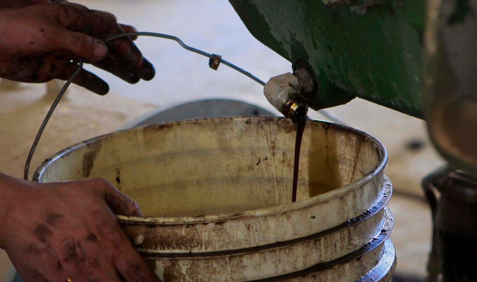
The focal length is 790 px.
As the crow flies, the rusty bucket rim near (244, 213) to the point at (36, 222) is 17 centimetres.
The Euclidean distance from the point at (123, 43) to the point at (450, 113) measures 54 centimetres.
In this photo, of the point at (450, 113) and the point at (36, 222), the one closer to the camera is the point at (450, 113).
